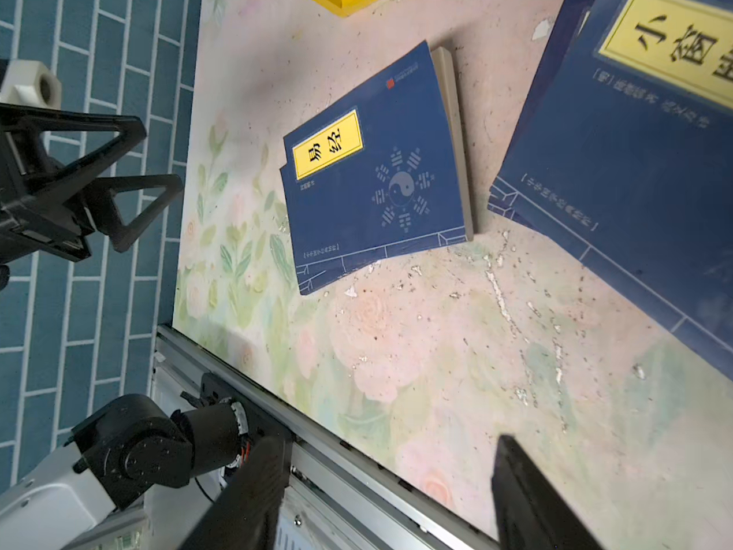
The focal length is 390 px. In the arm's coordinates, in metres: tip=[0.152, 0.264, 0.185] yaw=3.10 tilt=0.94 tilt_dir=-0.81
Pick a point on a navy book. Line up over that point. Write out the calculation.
Navy book: at (715, 159)
Spot straight below the gripper: (595, 361)
Error right in the picture ~ 0.060 m
Error up in the picture ~ 0.091 m
Picture right, in the arm's axes = (cos(yaw), sin(yaw)) = (cos(3.10), sin(3.10)) = (-0.999, 0.042)
Picture up, in the arm's axes = (-sin(yaw), cos(yaw)) = (-0.042, -0.999)
Move = error right * picture right + error up * picture up = 0.060 * (-0.999, 0.042) + 0.091 * (-0.042, -0.999) = (-0.064, -0.088) m
Goal = tip + move = (0.152, 0.264) + (-0.064, -0.088) = (0.088, 0.176) m
Distance to move = sqrt((-0.064)**2 + (-0.088)**2) = 0.109 m
Already lined up (within 0.02 m)? 0.109 >= 0.02, so no
